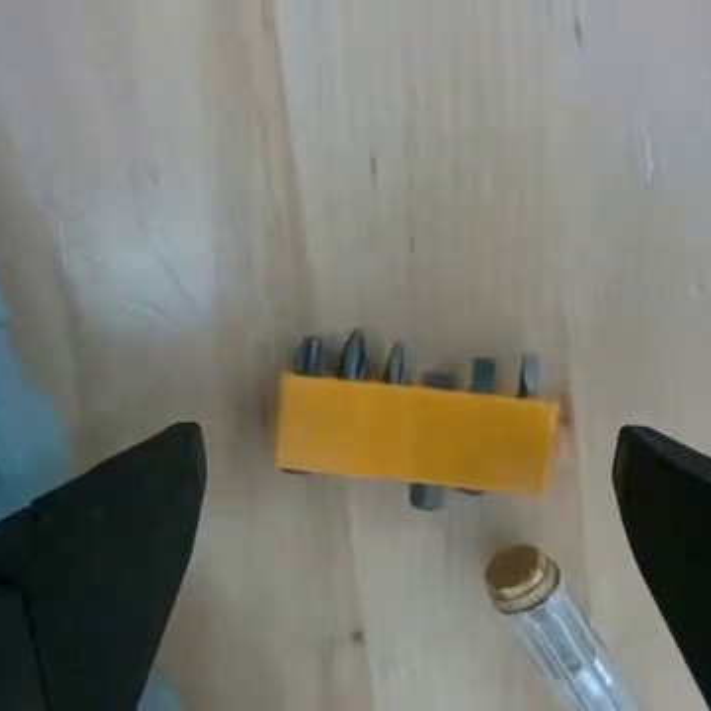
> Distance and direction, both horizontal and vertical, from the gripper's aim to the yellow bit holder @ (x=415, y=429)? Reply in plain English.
Roughly 0.2 cm to the left and 0.3 cm up.
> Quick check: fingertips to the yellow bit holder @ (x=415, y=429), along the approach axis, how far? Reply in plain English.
Roughly 0.5 cm ahead of the tips.
